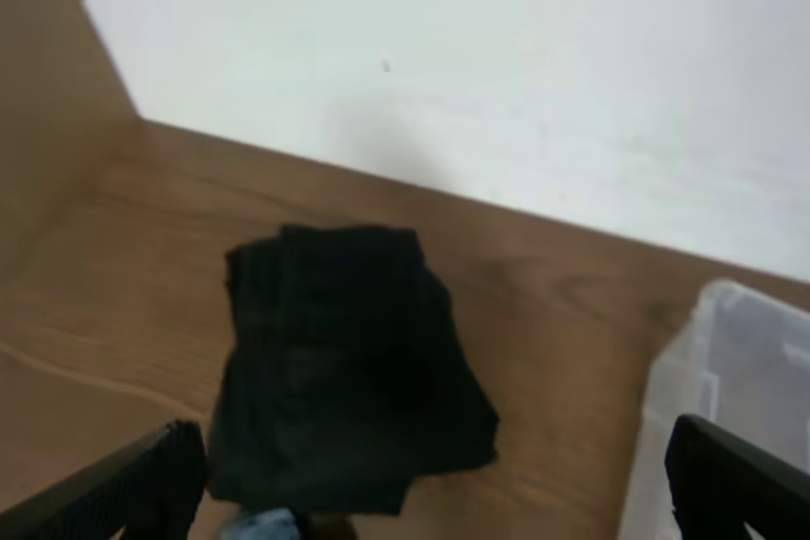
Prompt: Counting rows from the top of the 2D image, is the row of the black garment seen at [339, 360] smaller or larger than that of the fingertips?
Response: Smaller.

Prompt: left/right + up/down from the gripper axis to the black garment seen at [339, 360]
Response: 78mm left and 200mm down.

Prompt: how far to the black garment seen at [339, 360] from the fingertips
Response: 365mm.

